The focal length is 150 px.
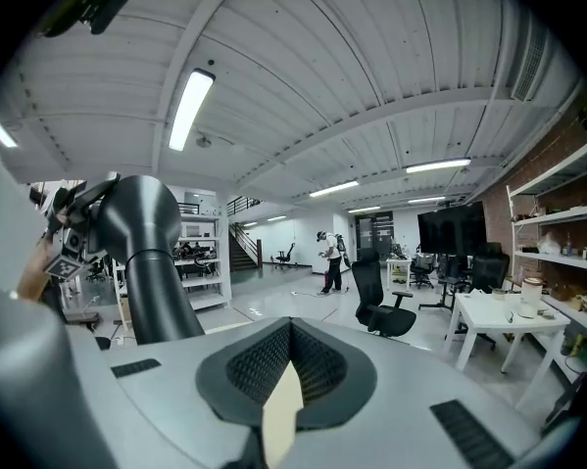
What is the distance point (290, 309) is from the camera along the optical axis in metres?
2.77

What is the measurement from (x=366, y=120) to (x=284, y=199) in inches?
142.24

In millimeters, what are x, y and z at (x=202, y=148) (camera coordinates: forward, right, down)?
(2183, -1567, -1522)

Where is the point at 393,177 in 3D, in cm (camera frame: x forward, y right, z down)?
(319.3, 244.2, -142.1)

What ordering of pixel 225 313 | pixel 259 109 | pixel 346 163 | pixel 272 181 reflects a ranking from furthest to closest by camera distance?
pixel 272 181 > pixel 346 163 > pixel 225 313 > pixel 259 109

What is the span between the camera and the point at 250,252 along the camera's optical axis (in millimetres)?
5447

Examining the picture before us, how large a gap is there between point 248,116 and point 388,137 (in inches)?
87.67

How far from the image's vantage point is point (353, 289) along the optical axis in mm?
3734

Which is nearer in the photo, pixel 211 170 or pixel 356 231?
pixel 211 170

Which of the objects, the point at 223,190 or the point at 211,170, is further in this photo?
the point at 223,190

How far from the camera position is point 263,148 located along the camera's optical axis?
8.058ft

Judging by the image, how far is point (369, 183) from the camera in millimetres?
3570

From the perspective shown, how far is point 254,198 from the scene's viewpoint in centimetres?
418.3

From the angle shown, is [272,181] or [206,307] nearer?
[206,307]

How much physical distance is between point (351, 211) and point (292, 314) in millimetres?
4408

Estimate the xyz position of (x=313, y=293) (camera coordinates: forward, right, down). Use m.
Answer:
(3.693, 0.514, 1.526)

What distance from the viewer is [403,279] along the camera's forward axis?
152.50 inches

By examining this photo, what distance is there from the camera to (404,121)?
165.1 centimetres

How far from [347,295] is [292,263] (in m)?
3.08

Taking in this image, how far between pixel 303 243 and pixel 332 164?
10.865 ft

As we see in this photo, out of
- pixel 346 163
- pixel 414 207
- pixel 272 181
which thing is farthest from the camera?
pixel 414 207

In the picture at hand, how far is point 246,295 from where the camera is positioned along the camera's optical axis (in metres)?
3.65

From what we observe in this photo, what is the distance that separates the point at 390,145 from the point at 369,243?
3.92 meters
